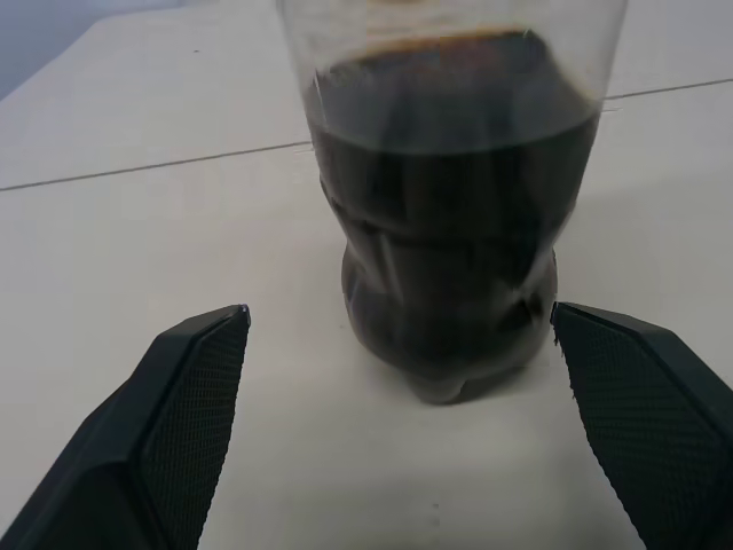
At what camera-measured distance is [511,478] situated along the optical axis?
0.334 ft

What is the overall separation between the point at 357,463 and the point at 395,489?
1.1cm

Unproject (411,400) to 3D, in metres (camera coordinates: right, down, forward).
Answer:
(0.012, 0.033, 0.122)

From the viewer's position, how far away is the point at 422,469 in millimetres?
108

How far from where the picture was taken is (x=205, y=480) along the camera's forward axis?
0.238ft

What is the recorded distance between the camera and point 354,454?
4.33 inches

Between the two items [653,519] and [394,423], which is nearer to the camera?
[653,519]

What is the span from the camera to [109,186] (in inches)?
9.29

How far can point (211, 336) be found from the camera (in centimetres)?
7.9

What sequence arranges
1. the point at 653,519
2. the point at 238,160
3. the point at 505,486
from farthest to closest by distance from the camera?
the point at 238,160, the point at 505,486, the point at 653,519

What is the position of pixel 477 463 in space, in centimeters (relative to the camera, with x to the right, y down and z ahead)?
(2.6, 4.4, 10.7)

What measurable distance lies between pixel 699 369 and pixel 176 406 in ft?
0.255

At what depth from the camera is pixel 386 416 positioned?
0.119 meters

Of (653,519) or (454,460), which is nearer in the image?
(653,519)

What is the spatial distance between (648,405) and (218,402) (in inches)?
2.78

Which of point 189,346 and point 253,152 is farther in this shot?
point 253,152

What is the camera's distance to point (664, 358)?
0.228 feet

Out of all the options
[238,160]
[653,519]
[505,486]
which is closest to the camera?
[653,519]

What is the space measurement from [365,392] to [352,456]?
0.019 meters

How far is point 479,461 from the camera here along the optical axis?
0.107m

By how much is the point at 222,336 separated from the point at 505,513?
0.233ft

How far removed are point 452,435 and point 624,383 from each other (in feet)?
0.159

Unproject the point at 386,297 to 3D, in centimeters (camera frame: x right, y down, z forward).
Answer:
(0.5, 0.5, 10.6)
